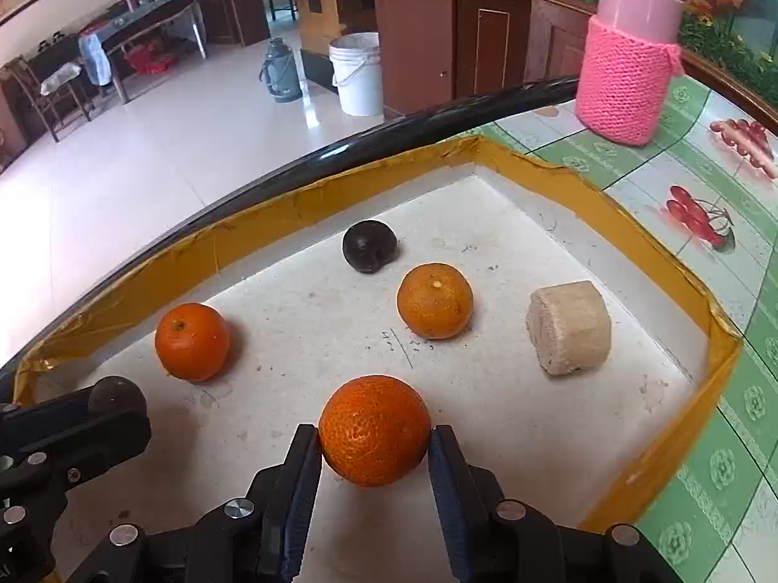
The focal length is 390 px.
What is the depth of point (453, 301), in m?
0.15
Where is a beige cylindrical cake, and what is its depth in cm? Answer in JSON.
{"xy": [568, 327], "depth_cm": 13.1}
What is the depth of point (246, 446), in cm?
15.1
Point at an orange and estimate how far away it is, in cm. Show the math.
Pixel: (374, 429)
Edge pixels: (321, 445), (430, 415)
Apparent size = √((430 − 321)² + (445 − 415)²) = 113 px
Actual size ≈ 3.4 cm
Depth = focal length × actual size / apparent size = 390 × 3.4 / 113 = 11.7 cm
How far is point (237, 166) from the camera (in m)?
1.51
